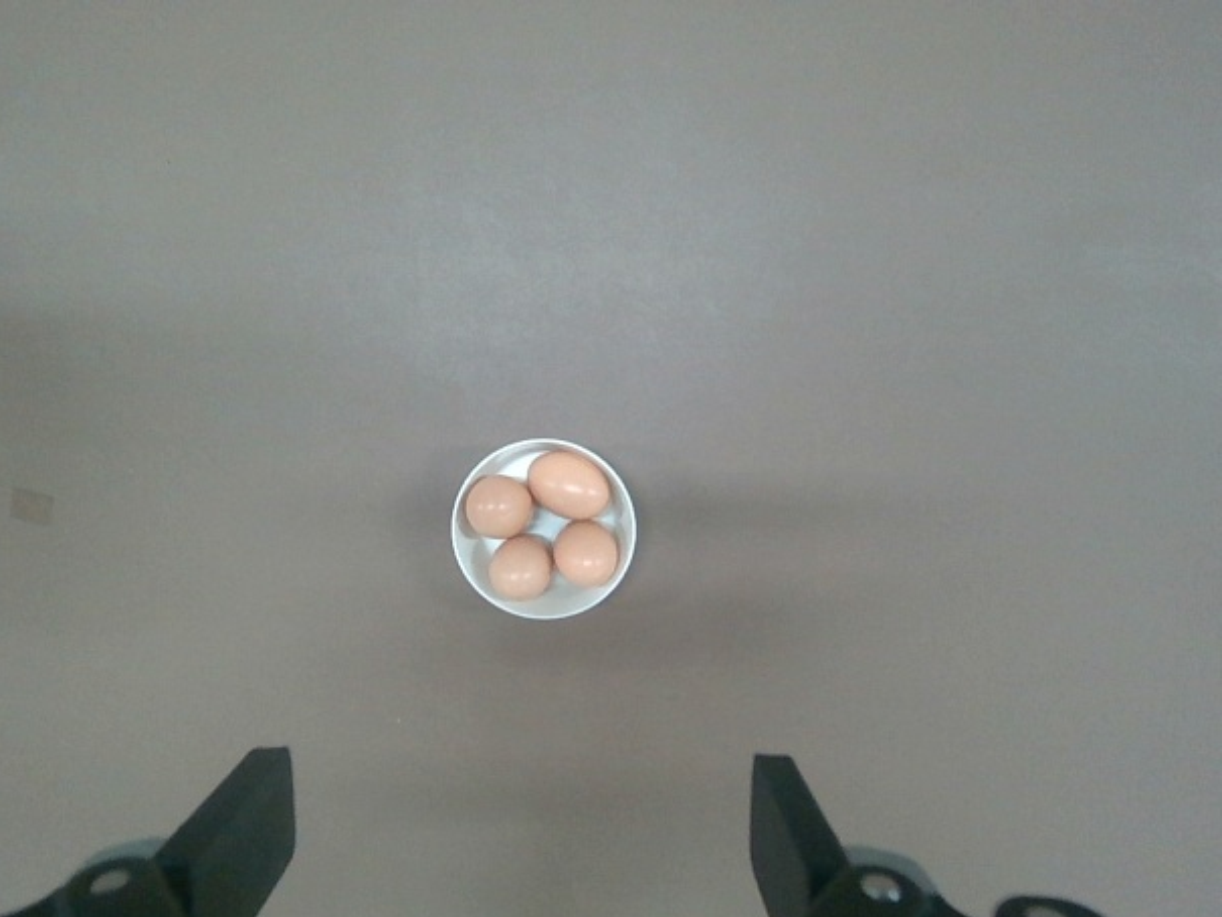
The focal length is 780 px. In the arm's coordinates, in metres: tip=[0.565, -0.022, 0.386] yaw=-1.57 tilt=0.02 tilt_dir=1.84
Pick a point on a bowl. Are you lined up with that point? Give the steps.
Bowl: at (564, 600)
Spot straight below the gripper: (568, 514)
Error right in the image ≈ -0.004 m
Error up in the image ≈ -0.057 m
Image right, in the arm's axes = (cos(yaw), sin(yaw)) = (cos(-1.57), sin(-1.57)) = (0.001, -1.000)
Image up, in the arm's axes = (-sin(yaw), cos(yaw)) = (1.000, 0.001)
Move = error right × image right + error up × image up = -0.004 × (0.001, -1.000) + (-0.057) × (1.000, 0.001) = (-0.057, 0.004) m
New position = tip + move = (0.565, -0.022) + (-0.057, 0.004) = (0.508, -0.018) m
Distance to move = √((-0.057)² + 0.004²) = 0.057 m
Lined up (within 0.02 m)? 0.057 ≥ 0.02, so no
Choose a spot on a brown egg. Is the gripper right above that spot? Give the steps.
Brown egg: at (586, 554)
Spot straight below the gripper: (568, 514)
Error right in the image ≈ 0.011 m
Error up in the image ≈ -0.024 m
Image right, in the arm's axes = (cos(yaw), sin(yaw)) = (cos(-1.57), sin(-1.57)) = (0.001, -1.000)
Image up, in the arm's axes = (-sin(yaw), cos(yaw)) = (1.000, 0.001)
Move = error right × image right + error up × image up = 0.011 × (0.001, -1.000) + (-0.024) × (1.000, 0.001) = (-0.024, -0.011) m
New position = tip + move = (0.565, -0.022) + (-0.024, -0.011) = (0.541, -0.033) m
Distance to move = √((-0.024)² + (-0.011)²) = 0.026 m
Lined up (within 0.02 m)? 0.026 ≥ 0.02, so no
